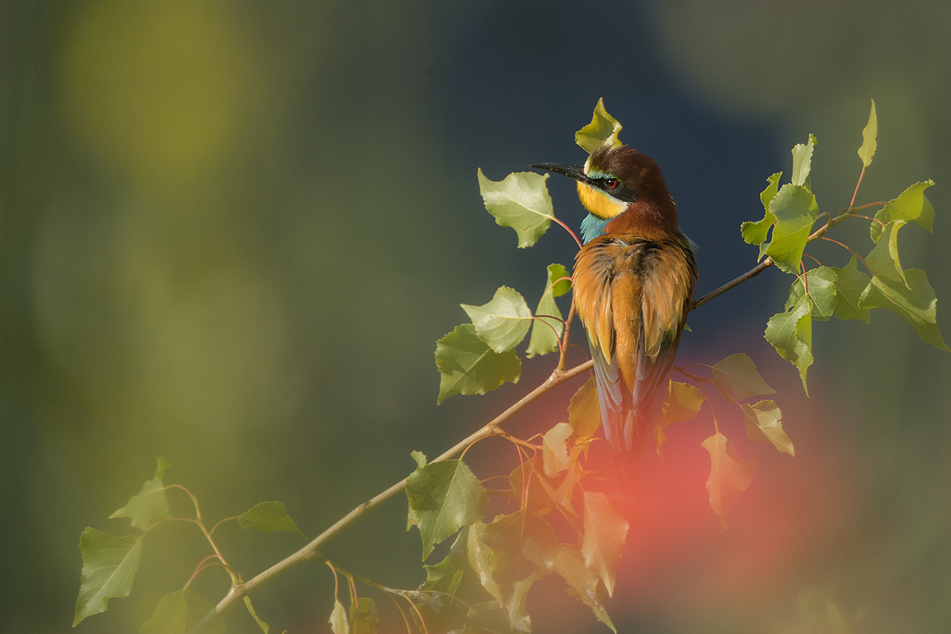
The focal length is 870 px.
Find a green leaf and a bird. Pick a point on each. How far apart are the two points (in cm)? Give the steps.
Green leaf: pixel (603, 538), depth ≈ 47.8 cm
Bird: pixel (628, 291), depth ≈ 52.3 cm
Gap across the image ≈ 13.8 cm
Depth gap = 52.3 − 47.8 = 4.5 cm
Straight-line distance = √(gap across the image² + depth gap²) = √(13.8² + 4.5²) = 14.5 cm
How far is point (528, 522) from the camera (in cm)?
49.4
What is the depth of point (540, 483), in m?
0.50
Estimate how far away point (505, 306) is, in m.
0.53
